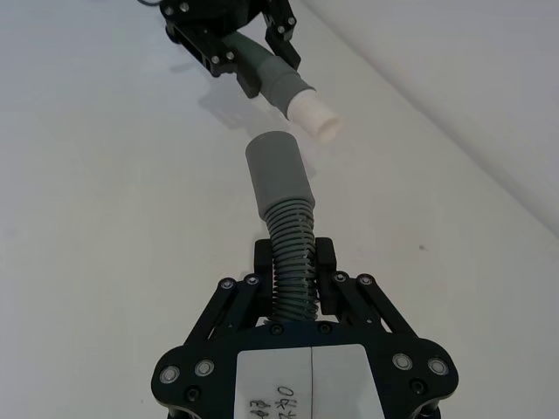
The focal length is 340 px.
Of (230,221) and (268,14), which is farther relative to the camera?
(230,221)

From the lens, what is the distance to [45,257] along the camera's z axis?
0.240 m

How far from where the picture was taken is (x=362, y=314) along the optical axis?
13.1 centimetres

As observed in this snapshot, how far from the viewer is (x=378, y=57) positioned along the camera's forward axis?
0.460m

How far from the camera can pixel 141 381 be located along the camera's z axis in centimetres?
20.2

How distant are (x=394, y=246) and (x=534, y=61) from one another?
0.732ft

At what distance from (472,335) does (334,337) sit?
0.189 m

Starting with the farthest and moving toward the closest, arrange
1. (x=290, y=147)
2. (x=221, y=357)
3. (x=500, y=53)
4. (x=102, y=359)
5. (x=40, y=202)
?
1. (x=500, y=53)
2. (x=40, y=202)
3. (x=102, y=359)
4. (x=290, y=147)
5. (x=221, y=357)

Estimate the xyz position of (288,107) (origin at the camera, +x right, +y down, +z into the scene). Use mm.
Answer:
(4, -61, 206)

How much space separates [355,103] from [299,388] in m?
0.348

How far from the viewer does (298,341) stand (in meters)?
0.110

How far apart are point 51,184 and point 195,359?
23.7cm

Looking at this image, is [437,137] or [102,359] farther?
[437,137]

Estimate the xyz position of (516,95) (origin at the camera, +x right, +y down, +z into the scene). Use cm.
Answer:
(23.5, -11.4, 34.0)

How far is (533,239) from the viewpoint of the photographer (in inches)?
12.16

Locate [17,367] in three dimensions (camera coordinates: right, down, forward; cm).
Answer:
(-15.6, 9.3, 20.1)

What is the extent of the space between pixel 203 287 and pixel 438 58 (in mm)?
364

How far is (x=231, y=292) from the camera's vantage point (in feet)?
0.466

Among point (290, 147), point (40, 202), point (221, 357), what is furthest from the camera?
point (40, 202)

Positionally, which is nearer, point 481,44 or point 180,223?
point 180,223

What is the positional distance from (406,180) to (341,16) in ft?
0.989

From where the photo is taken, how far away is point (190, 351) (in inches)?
4.49

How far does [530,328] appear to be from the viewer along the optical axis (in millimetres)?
258
